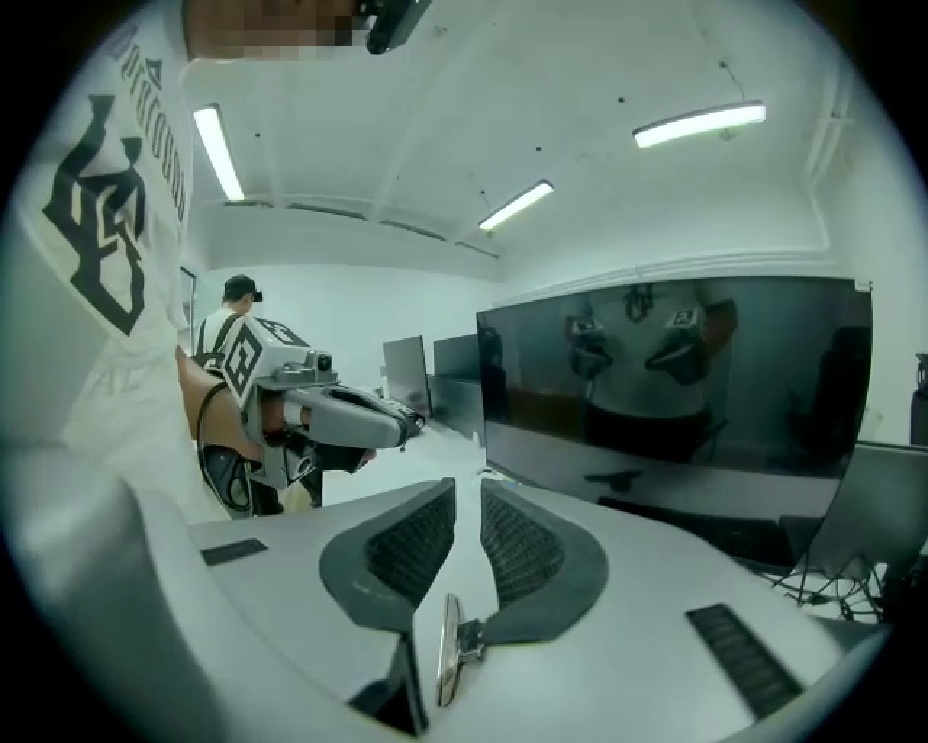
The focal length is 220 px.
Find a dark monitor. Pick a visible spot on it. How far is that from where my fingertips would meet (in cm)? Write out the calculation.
Where the fingertips would meet: pixel (455, 474), depth ≈ 10.7 cm
Dark monitor: pixel (403, 357), depth ≈ 110.0 cm
Forward = object depth - fingertip depth = 110.0 - 10.7 = 99.3 cm
Right of the fingertips ≈ -33.1 cm
Down from the fingertips ≈ -13.0 cm
Total distance = √(forward² + right² + down²) = √(99.3² + (-33.1)² + (-13.0)²) = 105.5 cm
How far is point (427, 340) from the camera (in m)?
3.591
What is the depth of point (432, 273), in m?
3.656
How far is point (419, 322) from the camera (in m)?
3.519
